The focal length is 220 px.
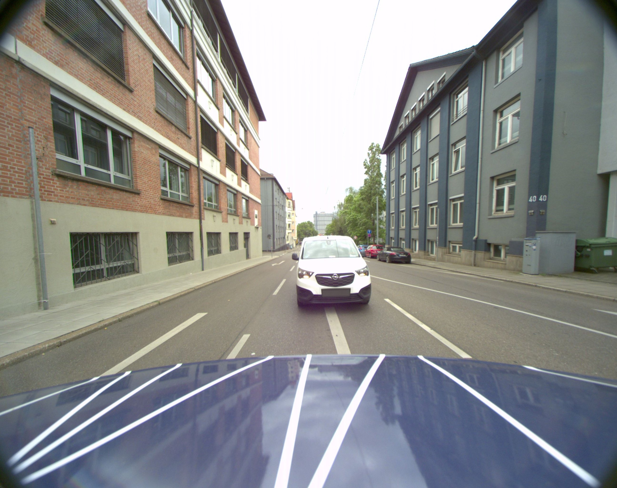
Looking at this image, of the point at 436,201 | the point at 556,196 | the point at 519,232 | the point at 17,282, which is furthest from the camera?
the point at 436,201

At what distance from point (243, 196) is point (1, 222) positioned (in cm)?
1761

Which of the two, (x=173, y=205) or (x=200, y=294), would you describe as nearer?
(x=200, y=294)

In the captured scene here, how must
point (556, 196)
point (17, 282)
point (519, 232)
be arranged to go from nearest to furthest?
point (17, 282) < point (556, 196) < point (519, 232)

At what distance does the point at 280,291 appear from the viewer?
7.86 m

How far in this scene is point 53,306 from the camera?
5454 mm

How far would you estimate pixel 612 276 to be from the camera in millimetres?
8831

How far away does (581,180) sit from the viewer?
983 centimetres

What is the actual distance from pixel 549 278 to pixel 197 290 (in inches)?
574

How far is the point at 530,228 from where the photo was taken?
33.3 feet

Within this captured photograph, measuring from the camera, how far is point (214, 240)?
14.9 metres

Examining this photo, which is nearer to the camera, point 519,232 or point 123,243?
point 123,243

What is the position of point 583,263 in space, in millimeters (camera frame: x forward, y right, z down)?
(9139, 11564, 728)

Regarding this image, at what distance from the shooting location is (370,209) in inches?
1548

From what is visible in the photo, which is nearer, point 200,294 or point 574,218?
point 200,294

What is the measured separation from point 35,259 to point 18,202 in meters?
1.31

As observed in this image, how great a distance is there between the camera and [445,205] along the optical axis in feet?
54.4

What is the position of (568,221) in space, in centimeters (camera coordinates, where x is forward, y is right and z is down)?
(995, 1189, -116)

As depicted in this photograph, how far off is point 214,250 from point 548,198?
1828 centimetres

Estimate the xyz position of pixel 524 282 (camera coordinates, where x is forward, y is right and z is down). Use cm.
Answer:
(892, 883, 149)

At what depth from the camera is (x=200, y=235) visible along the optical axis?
12636 millimetres

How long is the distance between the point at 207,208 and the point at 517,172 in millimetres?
17496

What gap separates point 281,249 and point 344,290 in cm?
4447
